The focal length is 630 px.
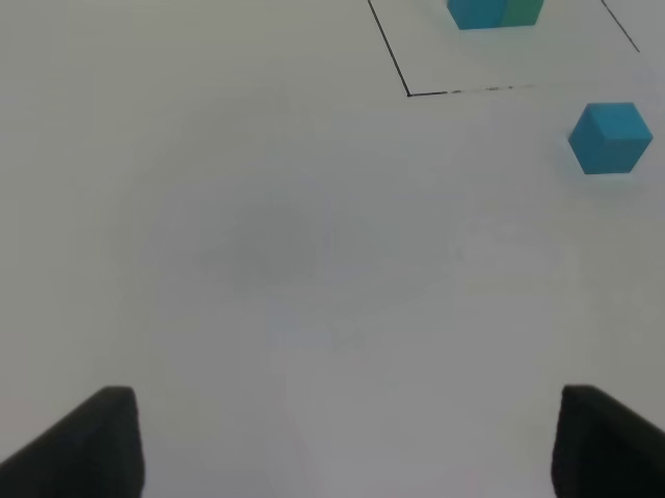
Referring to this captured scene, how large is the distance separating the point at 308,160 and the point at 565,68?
273 mm

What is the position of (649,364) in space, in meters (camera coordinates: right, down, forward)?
(0.197, 0.071, 0.403)

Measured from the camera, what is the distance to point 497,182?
0.491 meters

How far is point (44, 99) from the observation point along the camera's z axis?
1.640 ft

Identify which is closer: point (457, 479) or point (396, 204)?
point (457, 479)

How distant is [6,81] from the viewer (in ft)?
1.670

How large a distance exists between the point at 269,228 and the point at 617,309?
24.2 cm

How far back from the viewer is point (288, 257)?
1.397 feet

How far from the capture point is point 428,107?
1.762 feet

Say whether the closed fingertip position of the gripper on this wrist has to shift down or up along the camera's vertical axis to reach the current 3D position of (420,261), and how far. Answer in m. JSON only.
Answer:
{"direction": "up", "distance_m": 0.024}

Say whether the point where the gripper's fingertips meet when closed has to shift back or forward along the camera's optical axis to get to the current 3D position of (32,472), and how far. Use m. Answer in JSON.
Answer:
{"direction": "back", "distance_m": 0.036}

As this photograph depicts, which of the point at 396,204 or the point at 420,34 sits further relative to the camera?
the point at 420,34

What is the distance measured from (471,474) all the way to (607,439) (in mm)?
263

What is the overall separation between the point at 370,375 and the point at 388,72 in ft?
0.981

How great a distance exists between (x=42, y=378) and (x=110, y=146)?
0.627 feet

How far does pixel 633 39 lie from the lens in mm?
626

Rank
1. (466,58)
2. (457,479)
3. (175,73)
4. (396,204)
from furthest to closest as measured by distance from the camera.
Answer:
(466,58), (175,73), (396,204), (457,479)

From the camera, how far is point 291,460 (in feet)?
1.122

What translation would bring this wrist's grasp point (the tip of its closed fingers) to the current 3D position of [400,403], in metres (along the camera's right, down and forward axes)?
(0.033, 0.058, 0.245)

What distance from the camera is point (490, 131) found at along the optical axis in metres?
0.526

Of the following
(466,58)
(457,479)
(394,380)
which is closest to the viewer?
(457,479)

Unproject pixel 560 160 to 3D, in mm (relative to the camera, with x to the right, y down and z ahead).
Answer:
(180, -75, 512)

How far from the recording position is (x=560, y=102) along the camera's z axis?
1.828ft

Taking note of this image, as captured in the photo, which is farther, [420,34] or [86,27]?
[420,34]

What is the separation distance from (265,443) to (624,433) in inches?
10.67

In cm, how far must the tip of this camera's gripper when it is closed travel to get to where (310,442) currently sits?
23.8

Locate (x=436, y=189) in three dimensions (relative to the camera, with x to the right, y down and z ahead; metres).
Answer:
(0.075, -0.049, 0.480)
